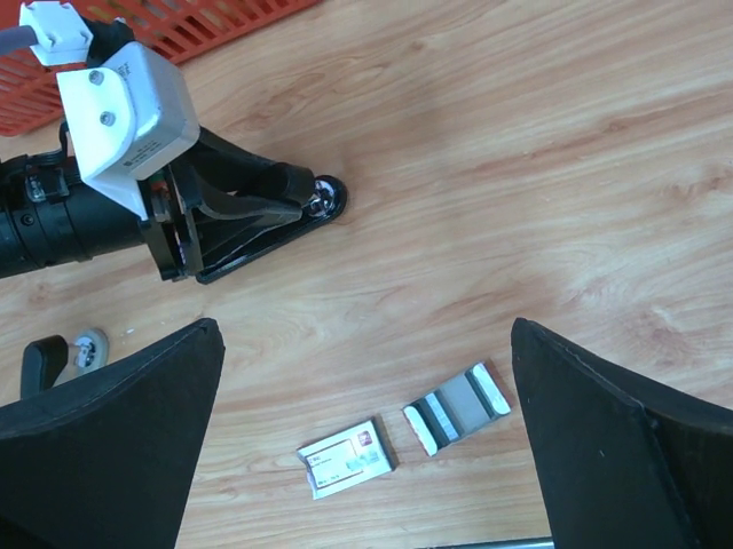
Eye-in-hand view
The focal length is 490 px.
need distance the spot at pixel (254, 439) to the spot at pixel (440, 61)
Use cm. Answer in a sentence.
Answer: distance from the spot at pixel (254, 439) to the spot at pixel (440, 61) is roughly 33.6 centimeters
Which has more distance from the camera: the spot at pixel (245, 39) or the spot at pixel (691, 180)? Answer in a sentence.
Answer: Depth comparison of the spot at pixel (691, 180) and the spot at pixel (245, 39): the farther is the spot at pixel (245, 39).
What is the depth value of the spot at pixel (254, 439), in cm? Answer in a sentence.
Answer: The depth of the spot at pixel (254, 439) is 40.4 centimeters.
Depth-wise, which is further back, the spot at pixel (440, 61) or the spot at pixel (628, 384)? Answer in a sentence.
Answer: Of the pair the spot at pixel (440, 61) and the spot at pixel (628, 384), the one farther out is the spot at pixel (440, 61).
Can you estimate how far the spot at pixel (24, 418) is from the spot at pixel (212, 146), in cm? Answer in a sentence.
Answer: The spot at pixel (212, 146) and the spot at pixel (24, 418) are 24.3 centimeters apart.
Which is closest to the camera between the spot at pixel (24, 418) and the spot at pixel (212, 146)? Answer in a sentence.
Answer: Comparing the spot at pixel (24, 418) with the spot at pixel (212, 146), the nearer to the camera is the spot at pixel (24, 418).
